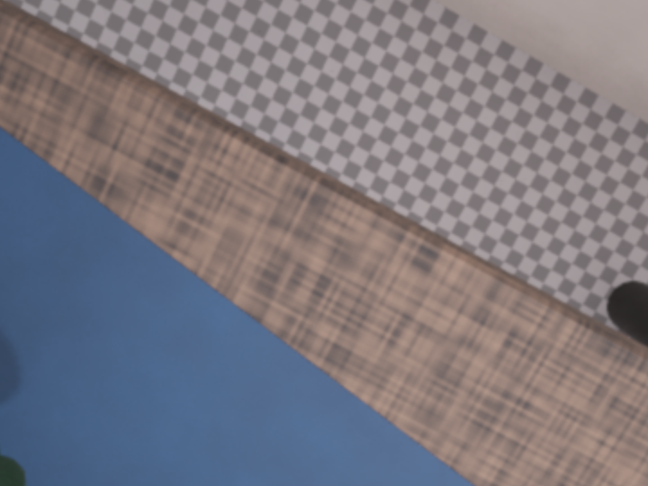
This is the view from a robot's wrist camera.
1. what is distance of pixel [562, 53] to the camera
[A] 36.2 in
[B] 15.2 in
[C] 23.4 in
A
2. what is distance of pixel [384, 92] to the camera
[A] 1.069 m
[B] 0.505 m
A
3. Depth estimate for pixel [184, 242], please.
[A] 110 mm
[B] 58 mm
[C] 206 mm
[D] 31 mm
C
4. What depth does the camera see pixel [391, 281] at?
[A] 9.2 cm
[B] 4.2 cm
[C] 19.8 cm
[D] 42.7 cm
C
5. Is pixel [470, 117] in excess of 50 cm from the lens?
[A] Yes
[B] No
A
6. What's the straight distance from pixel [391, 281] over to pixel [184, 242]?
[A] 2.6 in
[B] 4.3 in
A
